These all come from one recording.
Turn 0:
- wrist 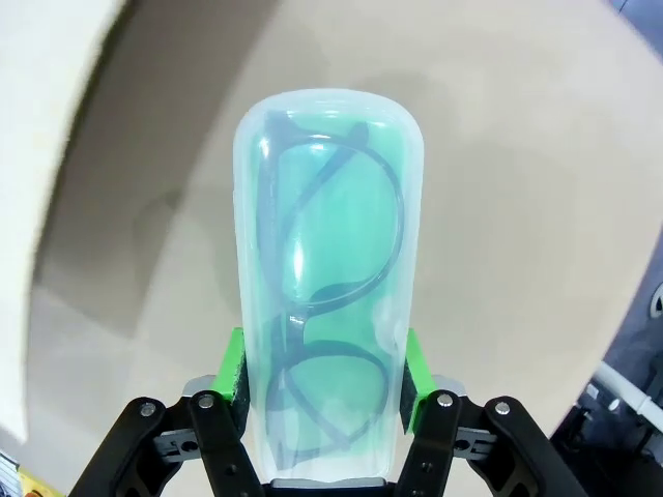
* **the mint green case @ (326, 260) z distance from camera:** 4.5 inches.
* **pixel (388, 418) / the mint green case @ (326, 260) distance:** 2.5 inches.
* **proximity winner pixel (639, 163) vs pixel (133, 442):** Pixel (133, 442).
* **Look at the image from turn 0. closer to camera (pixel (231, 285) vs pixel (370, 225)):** Pixel (370, 225).
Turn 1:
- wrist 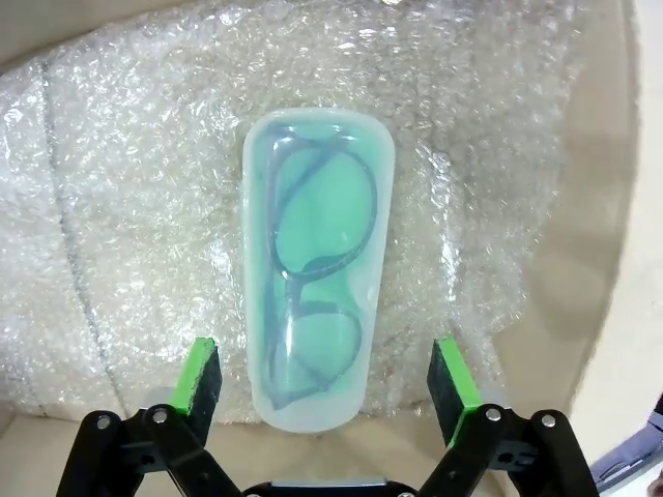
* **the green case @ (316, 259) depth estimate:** 6.4 inches.
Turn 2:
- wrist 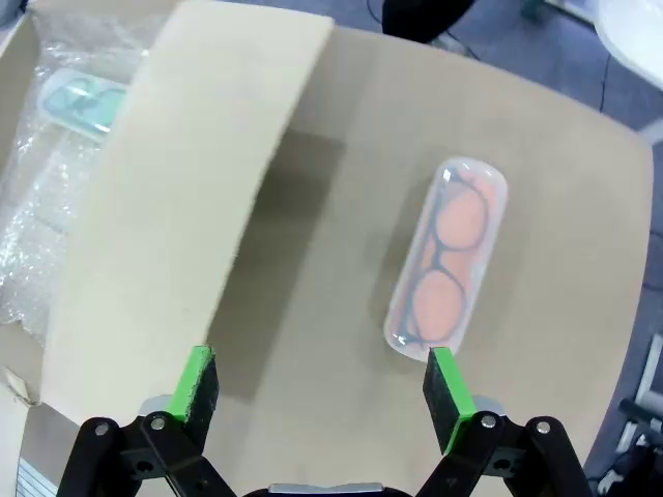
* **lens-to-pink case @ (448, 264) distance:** 11.5 inches.
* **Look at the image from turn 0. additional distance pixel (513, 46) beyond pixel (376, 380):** 2.4 inches.
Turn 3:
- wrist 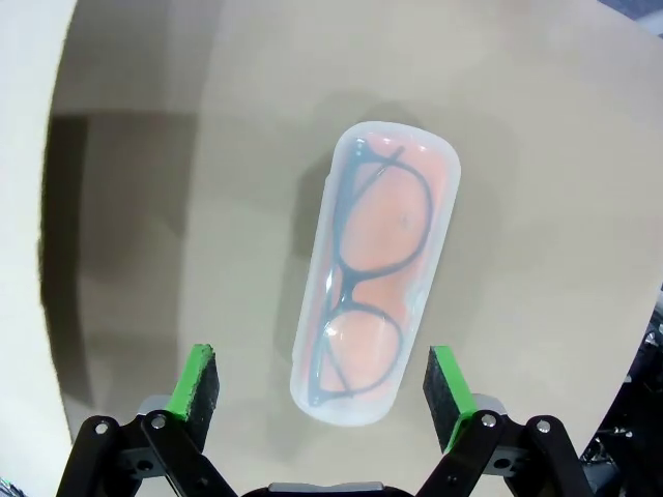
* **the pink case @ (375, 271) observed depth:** 8.1 inches.
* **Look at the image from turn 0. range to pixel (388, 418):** 5.1 inches.
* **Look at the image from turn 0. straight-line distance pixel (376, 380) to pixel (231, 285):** 4.8 inches.
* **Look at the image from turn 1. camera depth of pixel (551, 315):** 5.1 inches.
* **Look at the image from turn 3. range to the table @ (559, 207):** 7.4 inches.
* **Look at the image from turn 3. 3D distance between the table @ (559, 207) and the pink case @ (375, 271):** 4.5 inches.
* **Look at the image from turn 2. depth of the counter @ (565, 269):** 11.1 inches.
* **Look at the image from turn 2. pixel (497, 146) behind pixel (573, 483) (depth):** 9.0 inches.
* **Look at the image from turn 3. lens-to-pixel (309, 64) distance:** 7.1 inches.
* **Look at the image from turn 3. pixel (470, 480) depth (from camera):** 2.8 inches.
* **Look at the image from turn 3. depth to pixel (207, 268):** 8.5 inches.
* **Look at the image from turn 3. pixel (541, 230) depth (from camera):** 7.6 inches.
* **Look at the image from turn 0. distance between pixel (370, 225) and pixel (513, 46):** 6.7 inches.
